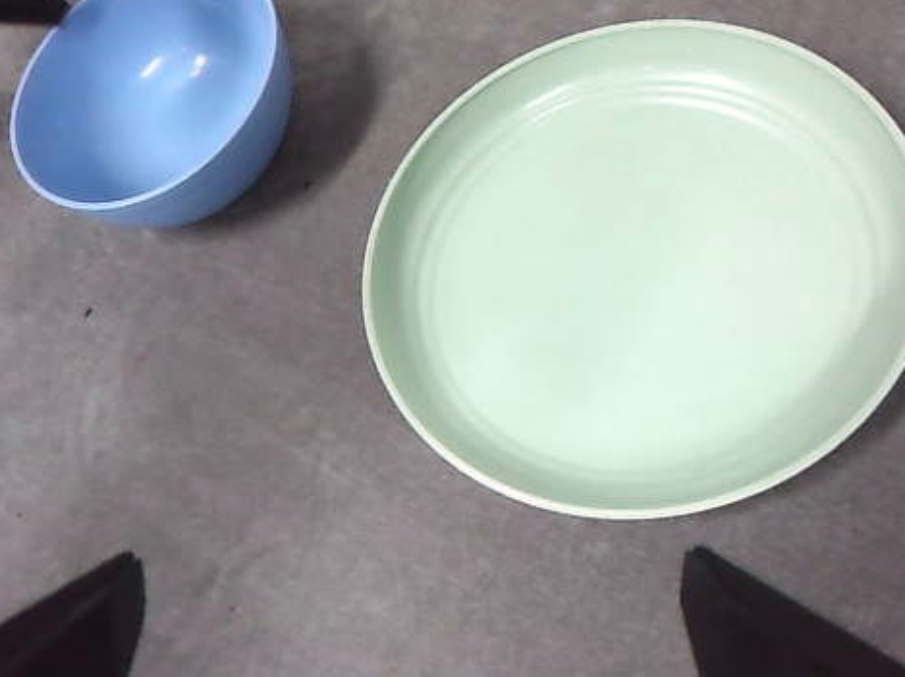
Input: Lateral offset, tool tip to the empty plate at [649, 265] in cm?
Output: right 9.0
Input: Could you work out how far sideways the hand must move to line up with the bowl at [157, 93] in cm?
Output: left 12.7
Input: Which one, up or down in the camera frame, makes the tool point straight at the bowl?
Output: up
Input: What distance along the pointing axis separates the jaws from the bowl in cm?
Output: 35.1
